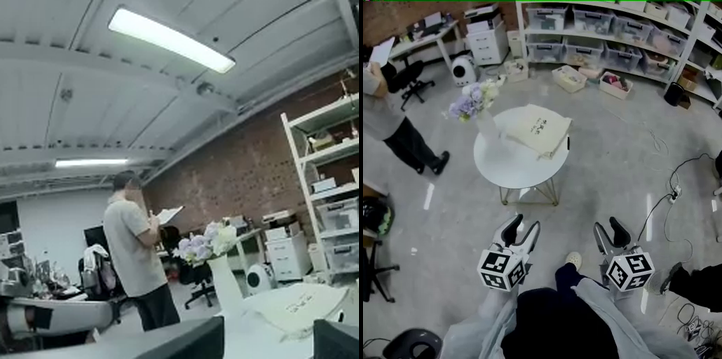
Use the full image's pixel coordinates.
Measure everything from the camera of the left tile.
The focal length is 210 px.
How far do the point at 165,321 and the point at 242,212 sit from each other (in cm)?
242.2

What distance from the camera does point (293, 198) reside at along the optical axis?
102.11 inches

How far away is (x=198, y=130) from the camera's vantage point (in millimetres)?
4130

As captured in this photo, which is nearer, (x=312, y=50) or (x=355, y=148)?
(x=355, y=148)

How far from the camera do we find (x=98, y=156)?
4085 mm

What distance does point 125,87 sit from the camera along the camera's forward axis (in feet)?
8.98

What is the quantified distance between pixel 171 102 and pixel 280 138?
168.3 centimetres

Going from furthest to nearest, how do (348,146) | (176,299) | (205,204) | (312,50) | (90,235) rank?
(90,235), (205,204), (176,299), (312,50), (348,146)

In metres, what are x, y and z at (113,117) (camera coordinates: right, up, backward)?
(-1.007, 0.919, -3.339)

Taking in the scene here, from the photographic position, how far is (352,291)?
1.28 m

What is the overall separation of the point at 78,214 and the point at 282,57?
16.855 ft

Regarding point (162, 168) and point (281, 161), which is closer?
point (281, 161)

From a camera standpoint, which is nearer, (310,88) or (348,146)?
(348,146)

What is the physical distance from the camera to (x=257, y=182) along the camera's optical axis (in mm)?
3099

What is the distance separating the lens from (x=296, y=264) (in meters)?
2.04

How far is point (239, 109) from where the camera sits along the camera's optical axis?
10.596ft

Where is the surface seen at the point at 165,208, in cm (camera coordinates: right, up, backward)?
(-34.5, -69.2, -527.9)

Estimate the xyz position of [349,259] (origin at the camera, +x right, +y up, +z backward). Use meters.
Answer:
(1.538, -0.724, -1.385)

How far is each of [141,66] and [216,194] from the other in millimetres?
2392

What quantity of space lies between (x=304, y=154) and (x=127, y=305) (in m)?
4.07

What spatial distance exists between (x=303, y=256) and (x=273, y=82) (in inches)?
102.27

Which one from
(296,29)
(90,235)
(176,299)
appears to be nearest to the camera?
(296,29)

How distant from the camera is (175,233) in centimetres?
310.5
